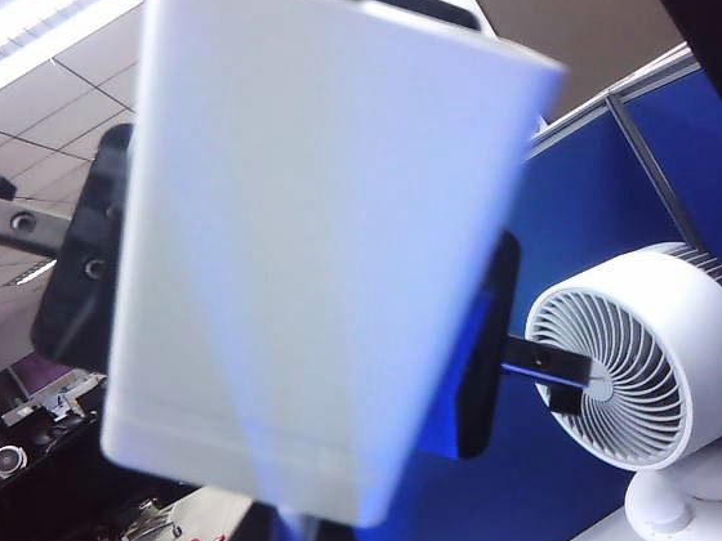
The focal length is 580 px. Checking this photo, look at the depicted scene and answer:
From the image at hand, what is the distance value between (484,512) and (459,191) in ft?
2.56

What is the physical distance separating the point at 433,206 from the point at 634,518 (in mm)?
725

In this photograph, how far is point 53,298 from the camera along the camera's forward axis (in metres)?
0.14

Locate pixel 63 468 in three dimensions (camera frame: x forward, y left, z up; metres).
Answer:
(0.294, 0.148, -0.099)

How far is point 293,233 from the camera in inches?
2.71

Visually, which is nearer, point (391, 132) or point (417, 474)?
point (391, 132)

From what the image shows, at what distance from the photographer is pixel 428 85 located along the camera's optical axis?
0.06 metres

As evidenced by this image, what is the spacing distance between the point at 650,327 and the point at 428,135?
0.55 metres

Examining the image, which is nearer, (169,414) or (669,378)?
(169,414)

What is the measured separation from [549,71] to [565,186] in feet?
2.39

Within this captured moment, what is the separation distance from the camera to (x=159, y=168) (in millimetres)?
67

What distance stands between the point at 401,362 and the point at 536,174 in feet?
2.34

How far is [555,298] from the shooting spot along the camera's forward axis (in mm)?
607

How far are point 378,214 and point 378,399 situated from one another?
25mm

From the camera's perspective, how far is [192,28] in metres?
0.06

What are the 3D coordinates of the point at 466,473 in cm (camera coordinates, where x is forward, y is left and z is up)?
(76.0, -13.4, -26.0)

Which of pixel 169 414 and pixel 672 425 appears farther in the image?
pixel 672 425

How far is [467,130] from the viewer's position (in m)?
0.06

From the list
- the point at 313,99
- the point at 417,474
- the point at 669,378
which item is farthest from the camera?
the point at 417,474

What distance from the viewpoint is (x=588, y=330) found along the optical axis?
597mm

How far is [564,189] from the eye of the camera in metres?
0.74

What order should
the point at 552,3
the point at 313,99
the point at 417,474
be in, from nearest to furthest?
the point at 313,99, the point at 417,474, the point at 552,3

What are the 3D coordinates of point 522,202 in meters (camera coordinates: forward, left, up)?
(0.743, -0.204, 0.086)
